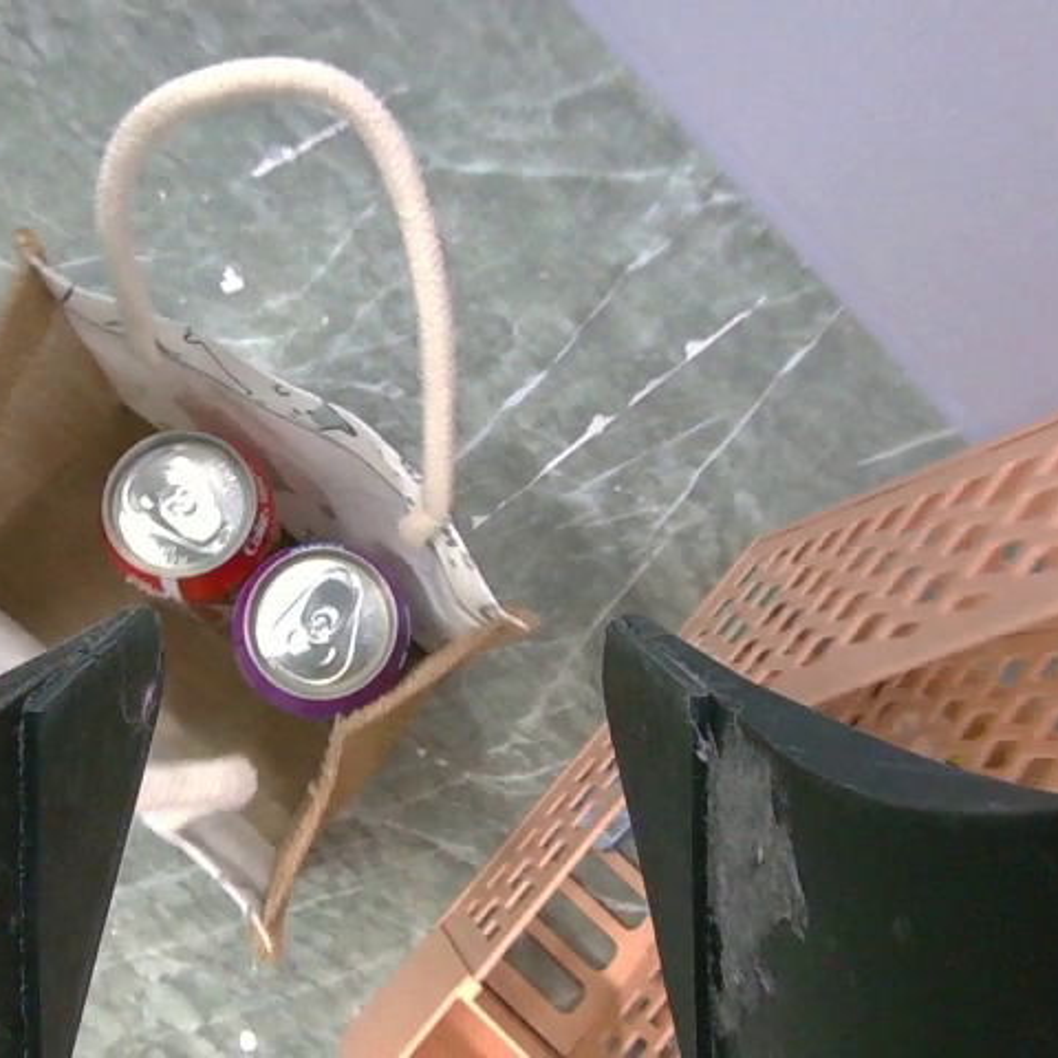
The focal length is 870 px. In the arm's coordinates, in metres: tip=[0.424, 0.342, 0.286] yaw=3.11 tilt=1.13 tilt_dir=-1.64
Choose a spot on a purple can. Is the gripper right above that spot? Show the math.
Purple can: pixel (318, 616)
Spot straight below the gripper: (366, 679)
Error right in the image ~ -0.017 m
Error up in the image ~ 0.022 m
Image right, in the arm's axes = (cos(yaw), sin(yaw)) = (cos(3.11), sin(3.11)) = (-1.000, 0.032)
Image up, in the arm's axes = (-sin(yaw), cos(yaw)) = (-0.032, -1.000)
Move = error right * image right + error up * image up = -0.017 * (-1.000, 0.032) + 0.022 * (-0.032, -1.000) = (0.016, -0.023) m
Goal = tip + move = (0.424, 0.342) + (0.016, -0.023) = (0.440, 0.319) m
Distance to move = sqrt(0.016**2 + (-0.023)**2) = 0.028 m
Lined up (within 0.02 m)? 0.028 >= 0.02, so no
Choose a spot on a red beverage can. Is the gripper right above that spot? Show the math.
Red beverage can: pixel (186, 505)
Spot straight below the gripper: (366, 679)
Error right in the image ~ -0.065 m
Error up in the image ~ 0.061 m
Image right, in the arm's axes = (cos(yaw), sin(yaw)) = (cos(3.11), sin(3.11)) = (-1.000, 0.032)
Image up, in the arm's axes = (-sin(yaw), cos(yaw)) = (-0.032, -1.000)
Move = error right * image right + error up * image up = -0.065 * (-1.000, 0.032) + 0.061 * (-0.032, -1.000) = (0.063, -0.063) m
Goal = tip + move = (0.424, 0.342) + (0.063, -0.063) = (0.487, 0.279) m
Distance to move = sqrt(0.063**2 + (-0.063)**2) = 0.089 m
Lined up (within 0.02 m)? 0.089 >= 0.02, so no
